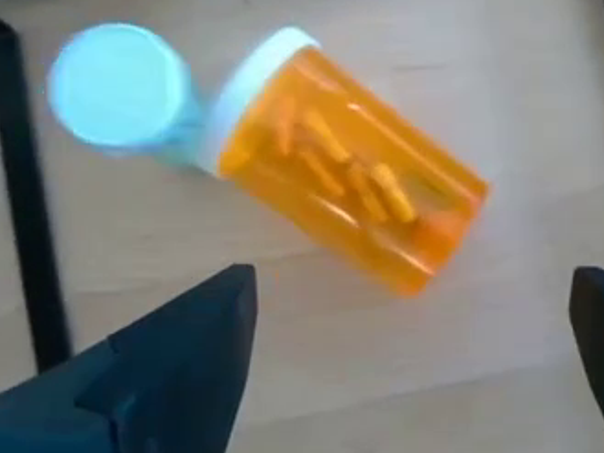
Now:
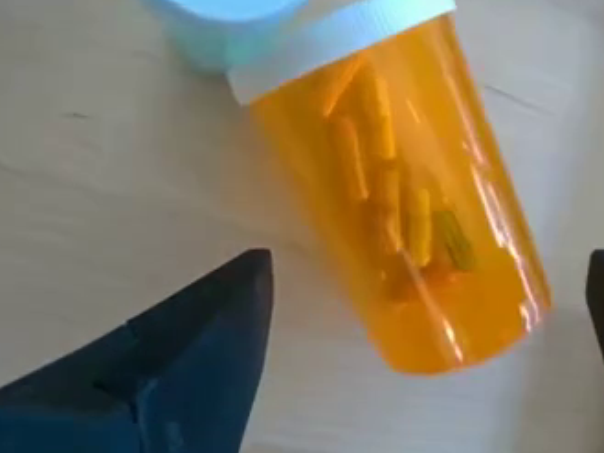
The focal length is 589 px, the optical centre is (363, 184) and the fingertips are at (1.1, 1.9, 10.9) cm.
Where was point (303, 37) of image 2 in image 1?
[215, 117]
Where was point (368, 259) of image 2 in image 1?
[350, 239]
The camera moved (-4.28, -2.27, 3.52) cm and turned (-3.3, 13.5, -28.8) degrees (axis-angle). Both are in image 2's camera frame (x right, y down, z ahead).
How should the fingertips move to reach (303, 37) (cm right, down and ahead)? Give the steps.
Match in image 1: (215, 117)
Lens distortion: small
Without the rotation = (215, 117) rotated by (3.3, -13.5, 28.8) degrees = (125, -29)
Parallax in x = 125 - 303 = -178 px
Pixels from centre = 125 - 363 = -238 px
Depth = (focal length * move right - pixels from centre * move ahead) / parallax = (589 * (-4.28) - (-238) * 3.52) / (-178) = (-2520.92 - (-837.76)) / (-178) = -1683.16 / (-178) = 9.5 cm
Right of the camera = (x - centre x) * depth / focal length = (303 - 363) * 9.5 / 589 = -1.0 cm
Down from the camera = (y - centre y) * depth / focal length = (37 - 184) * 9.5 / 589 = -2.4 cm
Offset = (right, down, depth) - fingertips = (-1.0, -2.4, 9.5) - (1.1, 1.9, 10.9) = (-2.1, -4.3, -1.4) cm
If I closed now, would that point be between the fingertips? no
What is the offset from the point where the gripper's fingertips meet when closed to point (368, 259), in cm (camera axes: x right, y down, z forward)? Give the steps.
Match in image 1: (350, 239)
Lens distortion: small
Without the rotation = (350, 239) rotated by (3.3, -13.5, 28.8) degrees = (196, 159)
Parallax in x = 196 - 368 = -172 px
Pixels from centre = 196 - 363 = -167 px
Depth = (focal length * move right - pixels from centre * move ahead) / parallax = (589 * (-4.28) - (-167) * 3.52) / (-172) = (-2520.92 - (-587.84)) / (-172) = -1933.08 / (-172) = 11.2 cm
Right of the camera = (x - centre x) * depth / focal length = (368 - 363) * 11.2 / 589 = 0.1 cm
Down from the camera = (y - centre y) * depth / focal length = (259 - 184) * 11.2 / 589 = 1.4 cm
Offset = (right, down, depth) - fingertips = (0.1, 1.4, 11.2) - (1.1, 1.9, 10.9) = (-1.0, -0.5, 0.3) cm
If I closed now, would that point be between the fingertips? yes
